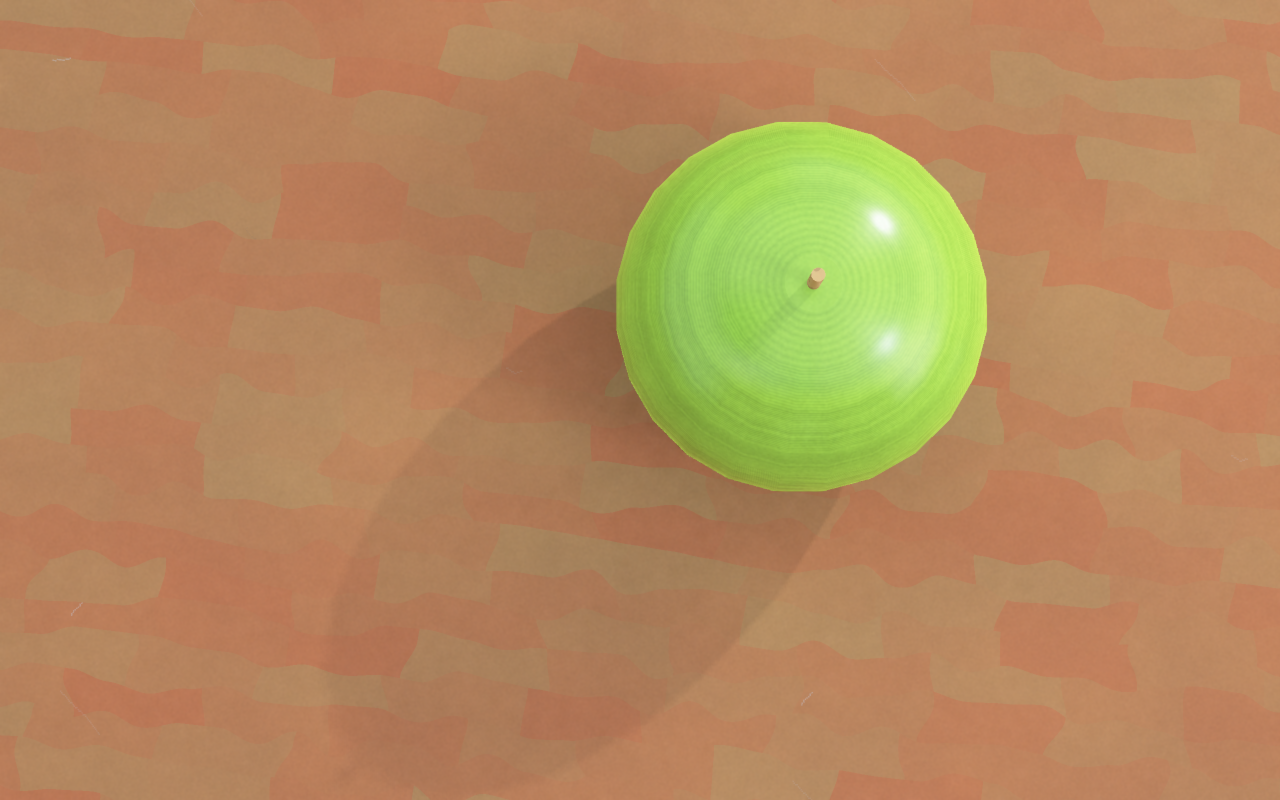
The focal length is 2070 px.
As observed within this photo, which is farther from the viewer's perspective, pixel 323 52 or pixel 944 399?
pixel 323 52

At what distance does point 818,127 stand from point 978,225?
0.06m

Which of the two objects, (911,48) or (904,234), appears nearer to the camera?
(904,234)

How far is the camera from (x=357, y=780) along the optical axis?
435 millimetres

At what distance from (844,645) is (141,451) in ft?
0.51

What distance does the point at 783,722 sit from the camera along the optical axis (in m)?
0.44

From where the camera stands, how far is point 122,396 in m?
0.44

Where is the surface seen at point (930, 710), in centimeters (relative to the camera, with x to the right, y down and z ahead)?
(6.1, 6.5, 43.6)

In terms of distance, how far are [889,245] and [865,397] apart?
0.03 m

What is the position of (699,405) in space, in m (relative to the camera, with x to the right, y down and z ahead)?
(0.011, 0.001, 0.387)

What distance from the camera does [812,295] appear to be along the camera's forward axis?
0.38 meters

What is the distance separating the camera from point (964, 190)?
1.462 ft

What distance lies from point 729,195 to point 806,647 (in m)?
0.11

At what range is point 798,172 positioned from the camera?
0.38m

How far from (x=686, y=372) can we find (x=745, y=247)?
2.6 cm

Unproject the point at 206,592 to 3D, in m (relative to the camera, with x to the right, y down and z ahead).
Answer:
(-0.092, 0.041, 0.439)

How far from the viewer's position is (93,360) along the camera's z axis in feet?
1.45

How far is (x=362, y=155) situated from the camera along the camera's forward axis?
447mm

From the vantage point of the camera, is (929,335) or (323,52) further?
(323,52)

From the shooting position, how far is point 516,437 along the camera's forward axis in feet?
1.45

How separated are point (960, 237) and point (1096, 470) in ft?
0.25
